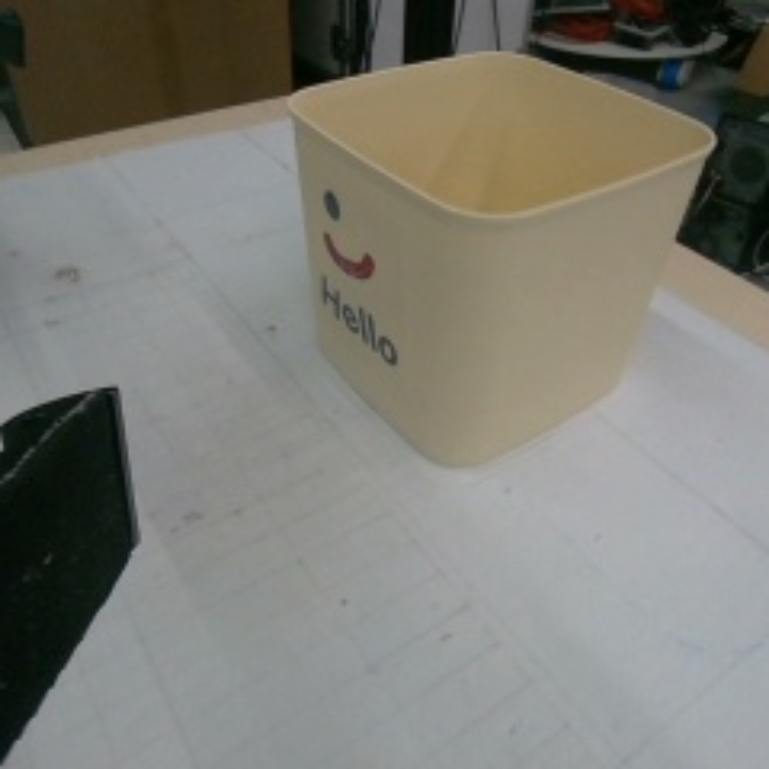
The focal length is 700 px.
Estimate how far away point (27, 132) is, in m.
1.694
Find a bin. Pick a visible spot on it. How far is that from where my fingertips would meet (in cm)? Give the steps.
Where the fingertips would meet: pixel (441, 424), depth ~ 11.2 cm
Bin: pixel (495, 241), depth ~ 25.4 cm
Forward = object depth - fingertip depth = 25.4 - 11.2 = 14.2 cm
Right of the fingertips ~ 3.1 cm
Down from the fingertips ~ -5.8 cm
Total distance = sqrt(forward**2 + right**2 + down**2) = sqrt(14.2**2 + 3.1**2 + (-5.8)**2) = 15.6 cm
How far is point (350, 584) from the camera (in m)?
0.296
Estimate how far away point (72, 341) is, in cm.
41.6
